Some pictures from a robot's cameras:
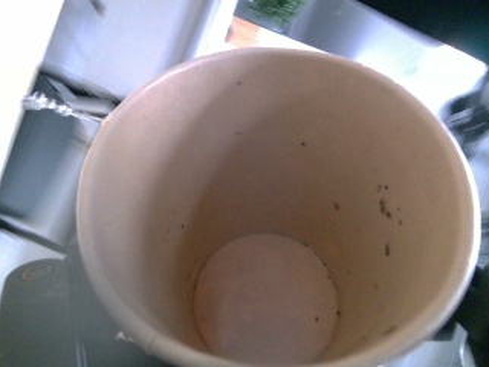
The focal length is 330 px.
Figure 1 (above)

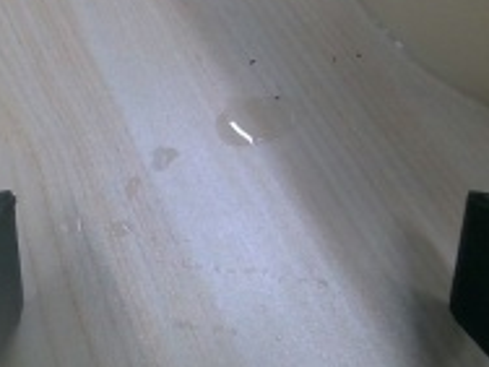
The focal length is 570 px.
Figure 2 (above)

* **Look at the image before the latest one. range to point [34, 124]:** 84 centimetres
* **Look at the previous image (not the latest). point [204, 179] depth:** 12 centimetres
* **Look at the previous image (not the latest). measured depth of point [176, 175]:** 10 centimetres
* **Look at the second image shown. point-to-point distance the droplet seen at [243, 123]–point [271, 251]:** 3 centimetres
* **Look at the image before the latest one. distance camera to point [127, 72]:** 146 centimetres
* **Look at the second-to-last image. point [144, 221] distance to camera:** 9 centimetres
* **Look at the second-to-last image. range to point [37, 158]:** 88 centimetres
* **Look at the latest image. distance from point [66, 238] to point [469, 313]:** 7 centimetres
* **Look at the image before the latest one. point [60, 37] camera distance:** 154 centimetres
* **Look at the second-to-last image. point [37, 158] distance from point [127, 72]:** 72 centimetres
